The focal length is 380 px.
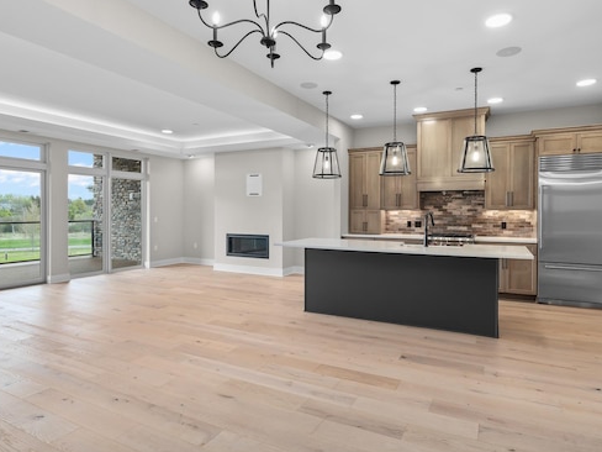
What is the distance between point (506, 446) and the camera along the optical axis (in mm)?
2061

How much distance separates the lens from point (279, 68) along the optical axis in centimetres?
411

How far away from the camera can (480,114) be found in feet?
17.8

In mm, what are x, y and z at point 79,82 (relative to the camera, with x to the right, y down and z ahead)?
(-2643, -1726, 4588)

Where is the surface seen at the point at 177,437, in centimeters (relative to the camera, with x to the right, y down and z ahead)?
(-70, 120, 223)

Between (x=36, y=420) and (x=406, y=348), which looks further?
(x=406, y=348)

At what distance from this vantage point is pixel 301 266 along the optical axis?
795 cm

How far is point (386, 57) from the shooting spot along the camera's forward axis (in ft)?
12.3

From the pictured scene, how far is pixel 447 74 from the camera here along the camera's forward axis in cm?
419

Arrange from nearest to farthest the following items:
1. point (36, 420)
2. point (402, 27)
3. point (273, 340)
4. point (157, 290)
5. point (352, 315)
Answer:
point (36, 420) < point (402, 27) < point (273, 340) < point (352, 315) < point (157, 290)

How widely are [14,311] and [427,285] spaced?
16.6ft

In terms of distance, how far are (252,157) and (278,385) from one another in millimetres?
5727

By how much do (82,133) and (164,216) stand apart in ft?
9.52

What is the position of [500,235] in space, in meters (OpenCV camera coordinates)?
(3.23, 0.15, 5.96)

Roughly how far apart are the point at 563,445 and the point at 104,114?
268 inches

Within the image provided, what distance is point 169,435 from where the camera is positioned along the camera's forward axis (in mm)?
2252

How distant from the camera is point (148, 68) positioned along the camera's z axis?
3335mm

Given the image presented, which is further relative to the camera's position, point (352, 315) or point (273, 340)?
point (352, 315)

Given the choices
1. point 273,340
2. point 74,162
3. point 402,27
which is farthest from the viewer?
point 74,162

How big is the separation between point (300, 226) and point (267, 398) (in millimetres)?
5378

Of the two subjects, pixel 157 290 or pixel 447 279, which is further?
pixel 157 290

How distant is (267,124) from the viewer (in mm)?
5301

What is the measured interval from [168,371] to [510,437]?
2.46 meters
